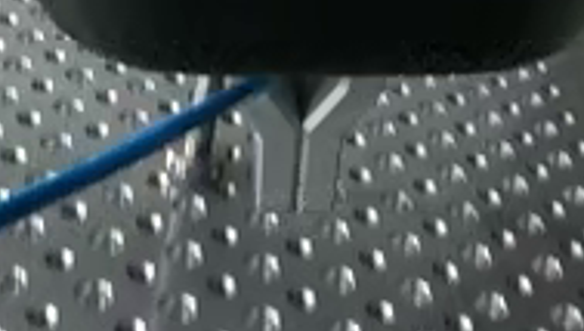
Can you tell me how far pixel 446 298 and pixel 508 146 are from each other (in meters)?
0.091

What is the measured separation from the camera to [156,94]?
0.972 feet

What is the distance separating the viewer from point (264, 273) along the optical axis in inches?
9.33

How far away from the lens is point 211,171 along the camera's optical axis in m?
0.268

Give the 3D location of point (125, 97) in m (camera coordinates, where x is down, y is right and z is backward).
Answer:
(-0.021, -0.052, -0.291)

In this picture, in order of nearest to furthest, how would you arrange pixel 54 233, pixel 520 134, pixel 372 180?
pixel 54 233
pixel 372 180
pixel 520 134

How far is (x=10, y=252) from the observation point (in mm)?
222

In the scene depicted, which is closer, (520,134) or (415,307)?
(415,307)

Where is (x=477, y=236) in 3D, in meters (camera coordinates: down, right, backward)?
(0.020, 0.052, -0.271)

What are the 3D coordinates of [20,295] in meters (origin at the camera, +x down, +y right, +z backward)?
(0.030, -0.062, -0.211)

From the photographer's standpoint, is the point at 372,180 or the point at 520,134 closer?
the point at 372,180

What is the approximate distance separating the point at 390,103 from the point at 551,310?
10.2 cm

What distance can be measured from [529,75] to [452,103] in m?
0.050

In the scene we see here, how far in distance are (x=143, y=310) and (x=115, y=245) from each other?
25 mm

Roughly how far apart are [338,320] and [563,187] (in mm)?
110

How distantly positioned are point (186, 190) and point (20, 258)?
54 millimetres

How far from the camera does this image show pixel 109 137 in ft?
0.890

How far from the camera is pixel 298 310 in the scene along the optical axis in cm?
22.8

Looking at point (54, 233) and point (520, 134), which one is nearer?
point (54, 233)

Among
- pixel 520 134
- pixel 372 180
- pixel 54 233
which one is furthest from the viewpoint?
pixel 520 134

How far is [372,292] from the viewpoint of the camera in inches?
9.47

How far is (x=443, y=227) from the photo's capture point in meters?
0.272

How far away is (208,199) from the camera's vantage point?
0.844 feet
